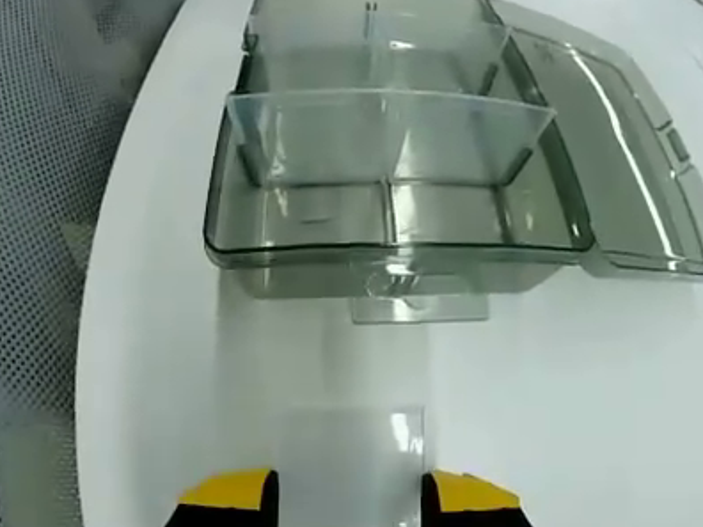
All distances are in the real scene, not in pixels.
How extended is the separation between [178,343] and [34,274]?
0.09 metres

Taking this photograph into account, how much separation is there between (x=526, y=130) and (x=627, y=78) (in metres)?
0.14

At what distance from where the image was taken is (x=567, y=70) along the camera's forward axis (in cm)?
16.6

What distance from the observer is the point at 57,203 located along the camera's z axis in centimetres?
15.0

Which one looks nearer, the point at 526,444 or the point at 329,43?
the point at 526,444

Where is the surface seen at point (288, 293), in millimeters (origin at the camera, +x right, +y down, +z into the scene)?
(-22, 11, 132)

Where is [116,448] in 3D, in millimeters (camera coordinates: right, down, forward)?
(-94, 70, 114)

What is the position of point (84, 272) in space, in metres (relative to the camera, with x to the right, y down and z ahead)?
(-0.130, 0.000, 0.150)

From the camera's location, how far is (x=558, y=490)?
112 mm

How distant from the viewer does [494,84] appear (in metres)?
0.16

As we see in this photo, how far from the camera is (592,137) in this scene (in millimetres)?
146

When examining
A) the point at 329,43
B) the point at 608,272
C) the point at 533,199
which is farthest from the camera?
the point at 329,43

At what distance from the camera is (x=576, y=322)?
0.14 metres

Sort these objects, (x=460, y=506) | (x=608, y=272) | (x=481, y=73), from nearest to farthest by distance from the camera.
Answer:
1. (x=460, y=506)
2. (x=608, y=272)
3. (x=481, y=73)

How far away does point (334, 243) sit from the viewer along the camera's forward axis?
0.10 m

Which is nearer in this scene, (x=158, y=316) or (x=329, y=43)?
(x=158, y=316)

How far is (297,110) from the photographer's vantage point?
0.12m

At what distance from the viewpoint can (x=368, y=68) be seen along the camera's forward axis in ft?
0.61

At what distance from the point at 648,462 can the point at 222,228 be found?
19.8cm

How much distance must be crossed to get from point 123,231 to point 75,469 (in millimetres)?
110

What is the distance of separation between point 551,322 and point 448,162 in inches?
3.09

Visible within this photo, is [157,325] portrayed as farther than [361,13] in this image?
No

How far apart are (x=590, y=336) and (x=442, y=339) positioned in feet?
0.23
